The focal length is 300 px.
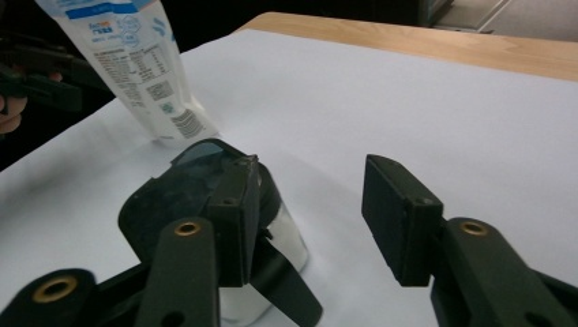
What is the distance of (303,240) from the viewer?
214 mm

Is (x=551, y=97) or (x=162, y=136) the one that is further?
(x=162, y=136)

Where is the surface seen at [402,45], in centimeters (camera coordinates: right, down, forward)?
(14.9, -15.3, 38.3)

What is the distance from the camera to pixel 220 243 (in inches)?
2.92

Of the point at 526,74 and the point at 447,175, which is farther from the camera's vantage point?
the point at 526,74

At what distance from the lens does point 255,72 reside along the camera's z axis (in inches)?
16.05

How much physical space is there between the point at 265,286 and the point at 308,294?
3.3 centimetres

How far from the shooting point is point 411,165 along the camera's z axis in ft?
0.758

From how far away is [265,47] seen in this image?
45.6 cm

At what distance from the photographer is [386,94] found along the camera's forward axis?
29.7 centimetres

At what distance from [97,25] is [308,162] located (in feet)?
0.704

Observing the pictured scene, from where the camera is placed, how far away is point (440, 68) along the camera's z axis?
11.80 inches

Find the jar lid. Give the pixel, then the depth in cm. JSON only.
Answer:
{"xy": [198, 184], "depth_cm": 16.3}

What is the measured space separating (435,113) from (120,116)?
16.38 inches

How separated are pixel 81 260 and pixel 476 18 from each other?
77.28 inches

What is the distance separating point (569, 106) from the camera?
0.225 metres

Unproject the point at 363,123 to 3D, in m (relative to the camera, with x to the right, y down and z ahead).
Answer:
(0.070, -0.037, 0.278)
